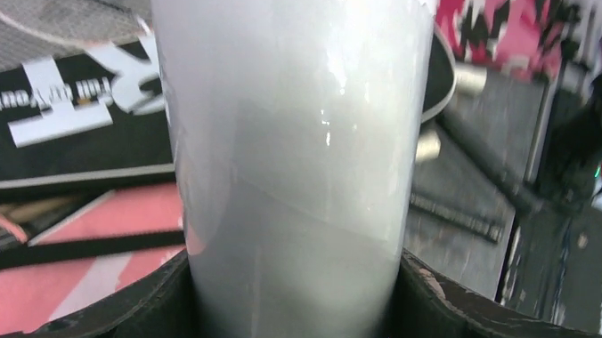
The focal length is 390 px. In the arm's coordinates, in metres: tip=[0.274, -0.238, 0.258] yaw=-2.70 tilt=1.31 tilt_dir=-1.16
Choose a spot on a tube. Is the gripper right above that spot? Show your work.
Tube: at (296, 61)
Where the gripper would land: (295, 249)
Error right in the image ≈ -0.010 m
Error up in the image ≈ 0.006 m
Image right, in the arm's axes = (cos(yaw), sin(yaw)) = (cos(-2.70), sin(-2.70)) = (-0.904, -0.427)
Image up, in the arm's axes = (-sin(yaw), cos(yaw)) = (0.427, -0.904)
Move = error right × image right + error up × image up = -0.010 × (-0.904, -0.427) + 0.006 × (0.427, -0.904) = (0.012, -0.001) m
New position = tip + move = (0.274, -0.238) + (0.012, -0.001) = (0.286, -0.239) m
Length of the move = √(0.012² + (-0.001)²) = 0.012 m
Lined up (within 0.02 m)? 0.012 < 0.02, so yes
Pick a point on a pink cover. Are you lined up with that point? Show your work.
Pink cover: at (23, 297)
Where the gripper would land: (295, 249)
Error right in the image ≈ -0.202 m
Error up in the image ≈ 0.014 m (measured in the arm's xy plane; from this camera angle, the point appears below the landing spot)
Image right, in the arm's axes = (cos(yaw), sin(yaw)) = (cos(-2.70), sin(-2.70)) = (-0.904, -0.427)
Image up, in the arm's axes = (-sin(yaw), cos(yaw)) = (0.427, -0.904)
Move = error right × image right + error up × image up = -0.202 × (-0.904, -0.427) + 0.014 × (0.427, -0.904) = (0.189, 0.074) m
New position = tip + move = (0.274, -0.238) + (0.189, 0.074) = (0.463, -0.164) m
Length of the move = √(0.189² + 0.074²) = 0.203 m
Lined up (within 0.02 m)? 0.203 ≥ 0.02, so no
